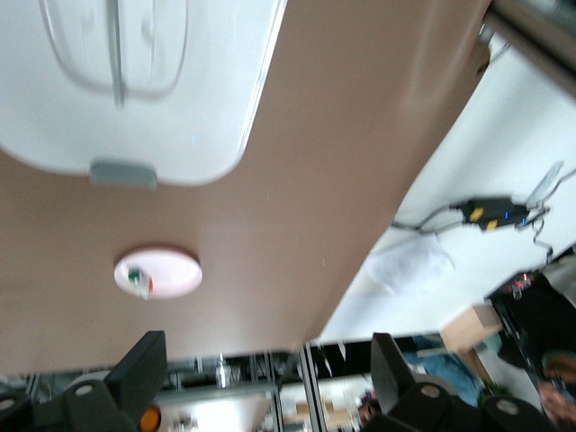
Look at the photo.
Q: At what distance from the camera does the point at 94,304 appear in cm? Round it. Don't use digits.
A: eighty-four centimetres
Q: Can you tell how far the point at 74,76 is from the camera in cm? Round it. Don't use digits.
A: twenty-seven centimetres
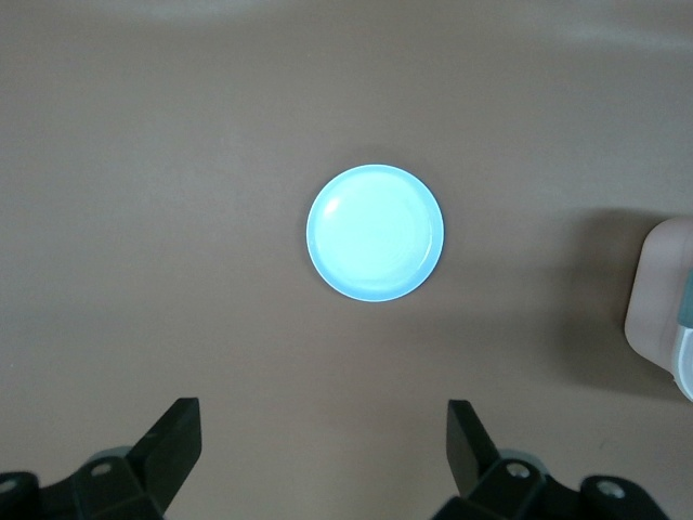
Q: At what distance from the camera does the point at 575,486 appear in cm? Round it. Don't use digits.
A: sixty-one centimetres
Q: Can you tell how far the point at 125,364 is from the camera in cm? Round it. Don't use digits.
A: sixty-one centimetres
